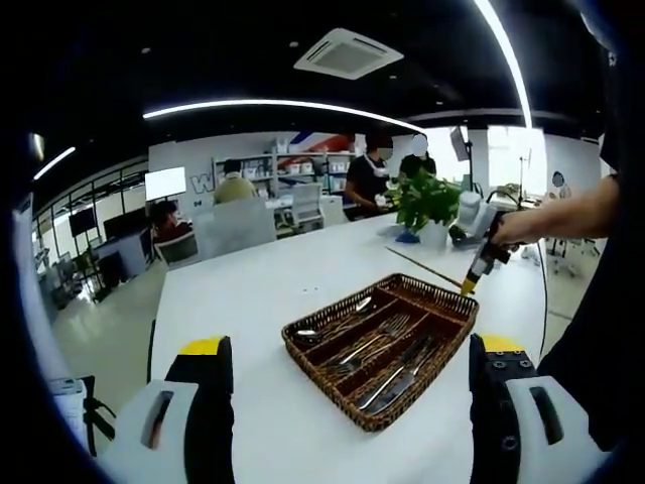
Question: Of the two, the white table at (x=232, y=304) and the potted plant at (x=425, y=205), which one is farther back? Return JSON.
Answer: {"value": "potted plant"}

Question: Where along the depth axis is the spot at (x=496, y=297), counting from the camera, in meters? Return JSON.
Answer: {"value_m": 0.472}

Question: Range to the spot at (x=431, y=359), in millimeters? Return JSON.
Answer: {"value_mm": 324}

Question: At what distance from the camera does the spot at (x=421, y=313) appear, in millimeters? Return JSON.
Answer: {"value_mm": 413}

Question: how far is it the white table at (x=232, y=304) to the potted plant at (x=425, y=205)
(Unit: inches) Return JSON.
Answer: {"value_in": 30.7}

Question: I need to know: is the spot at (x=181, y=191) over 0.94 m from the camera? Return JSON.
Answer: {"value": true}

